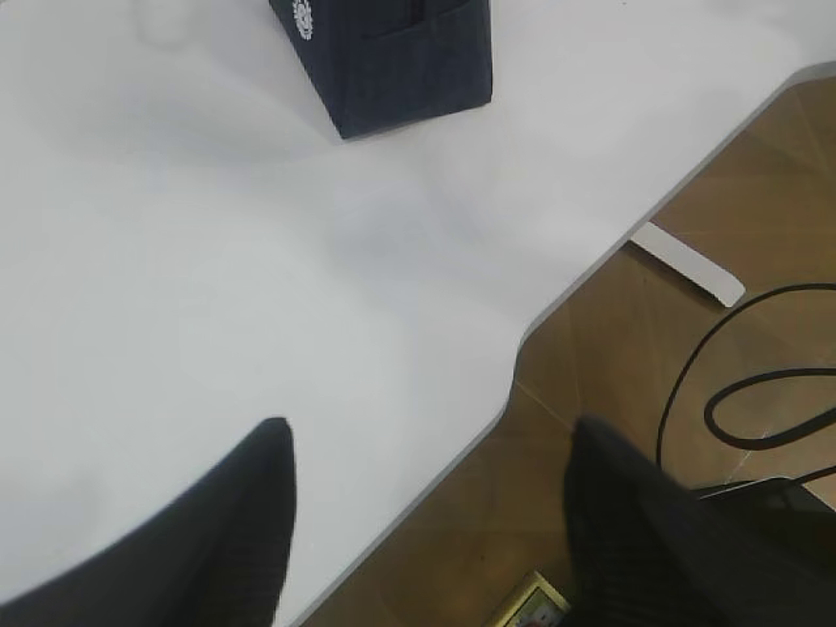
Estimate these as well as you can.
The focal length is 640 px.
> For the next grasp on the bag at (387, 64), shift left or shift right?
Left, judging by the image.
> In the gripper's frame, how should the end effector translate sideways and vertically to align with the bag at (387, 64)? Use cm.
It's 2.6cm to the left and 6.3cm up.
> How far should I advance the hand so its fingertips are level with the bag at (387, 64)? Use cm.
35.2cm from the fingertips.
